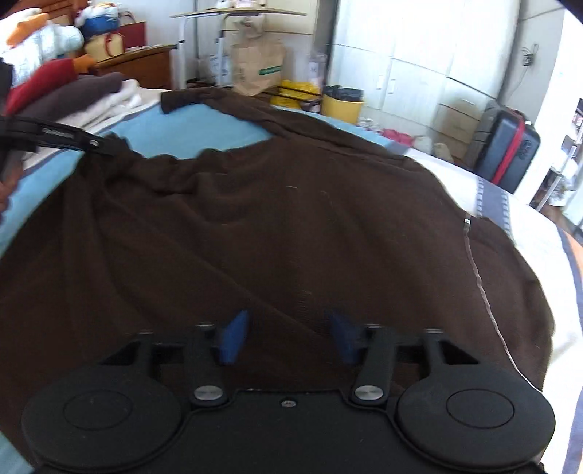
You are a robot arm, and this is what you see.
Pixel (x=378, y=167) and pixel (x=207, y=447) differ in depth, and the closer of them is pixel (x=207, y=447).
From the camera's viewpoint, the closer of pixel (x=281, y=348) and pixel (x=62, y=171) is pixel (x=281, y=348).
The extra depth of pixel (x=441, y=63) over pixel (x=262, y=190) is 83.4 cm.
Looking through the camera, pixel (x=329, y=267) is about 19.7 cm away.
The actual distance between pixel (x=62, y=171) and pixel (x=207, y=447) is close to 47.7 cm.
